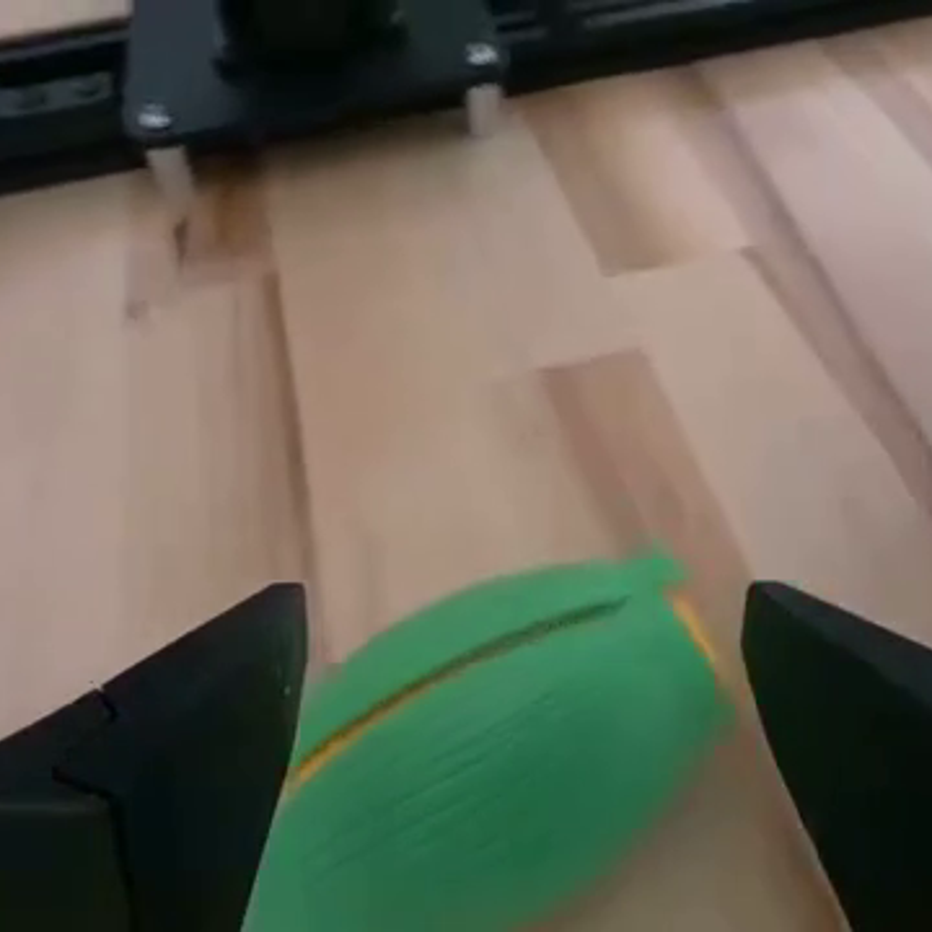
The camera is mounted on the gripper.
Q1. hand lined up w/ the light green toy at (506,739) to within 1.3 centimetres? (yes/no)
A1. No.

Q2. tcp to the light green toy at (506,739) along the approach axis, how far
Reply in plain English.
A2. I'd say 1.5 centimetres.

